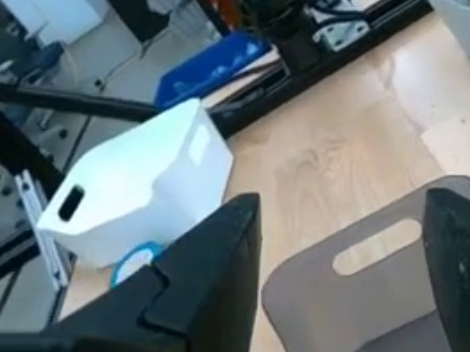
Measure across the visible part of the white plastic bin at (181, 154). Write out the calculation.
Physical size ≈ 20.5 cm
Edge pixels: (52, 236), (225, 147)
Size in pixels = sqrt((225 - 52)^2 + (236 - 147)^2) = 195 px
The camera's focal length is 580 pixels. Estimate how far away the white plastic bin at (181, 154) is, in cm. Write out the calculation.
Depth = focal length * physical size / size in pixels = 580 * 20.5 / 195 = 61.0 cm
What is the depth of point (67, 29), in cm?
494.7
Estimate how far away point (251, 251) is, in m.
0.09
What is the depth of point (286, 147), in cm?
62.3
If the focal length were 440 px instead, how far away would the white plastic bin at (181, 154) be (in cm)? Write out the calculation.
Depth = focal length * physical size / size in pixels = 440 * 20.5 / 195 = 46.3 cm
